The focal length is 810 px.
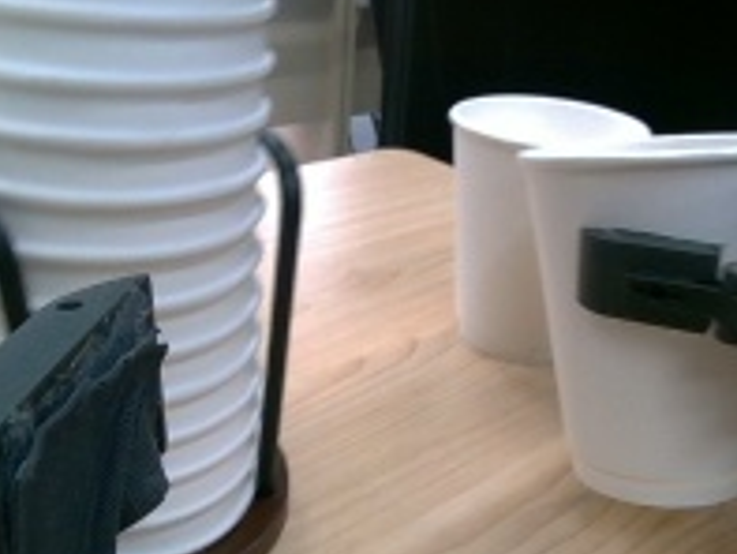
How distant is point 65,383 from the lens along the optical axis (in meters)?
0.079

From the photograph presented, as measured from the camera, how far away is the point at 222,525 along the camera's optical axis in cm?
25.3

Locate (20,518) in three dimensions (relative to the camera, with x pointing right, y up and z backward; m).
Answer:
(-0.029, -0.021, -0.069)

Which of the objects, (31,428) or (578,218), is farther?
(578,218)

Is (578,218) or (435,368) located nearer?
(578,218)

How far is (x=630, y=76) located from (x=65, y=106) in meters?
1.136

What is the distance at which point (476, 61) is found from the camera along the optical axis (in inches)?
59.38

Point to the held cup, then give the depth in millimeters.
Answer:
(664, 413), 240 millimeters

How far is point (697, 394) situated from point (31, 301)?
0.186 metres

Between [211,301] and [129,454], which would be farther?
[211,301]

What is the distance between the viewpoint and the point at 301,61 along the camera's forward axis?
192.5 centimetres

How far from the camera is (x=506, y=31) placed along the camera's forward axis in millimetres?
1420

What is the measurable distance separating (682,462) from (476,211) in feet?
0.505

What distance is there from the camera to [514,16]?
138.9cm

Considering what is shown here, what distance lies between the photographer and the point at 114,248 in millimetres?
198

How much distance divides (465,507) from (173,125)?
0.174m

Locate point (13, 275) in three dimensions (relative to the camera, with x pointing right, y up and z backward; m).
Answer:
(-0.083, 0.000, -0.192)

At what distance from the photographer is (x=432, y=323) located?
1.362ft
